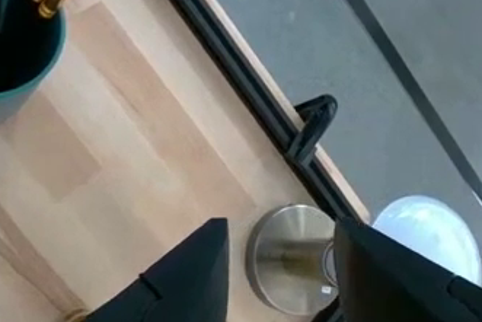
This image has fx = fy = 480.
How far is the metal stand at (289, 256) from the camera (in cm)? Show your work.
Physical span ≈ 9.3 cm
Edges: (287, 207), (293, 313)
Span in pixels = √((293 − 287)² + (313 − 207)²) = 106 px
Depth = focal length × physical span ÷ span in pixels = 480 × 9.3 ÷ 106 = 42.1 cm
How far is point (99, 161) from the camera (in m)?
0.375
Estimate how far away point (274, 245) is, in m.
0.417
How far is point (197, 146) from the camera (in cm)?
41.5
